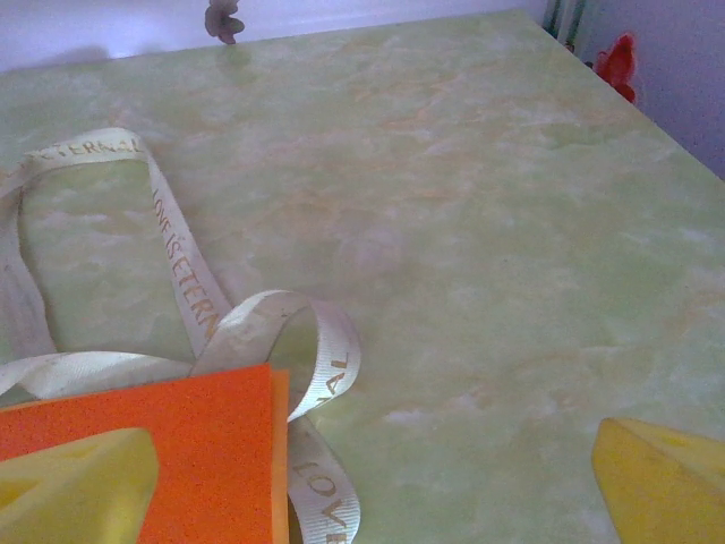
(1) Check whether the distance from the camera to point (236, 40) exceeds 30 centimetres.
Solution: Yes.
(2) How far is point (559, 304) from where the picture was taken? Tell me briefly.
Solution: 19.5 centimetres.
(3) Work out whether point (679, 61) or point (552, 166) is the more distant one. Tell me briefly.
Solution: Point (679, 61) is the more distant one.
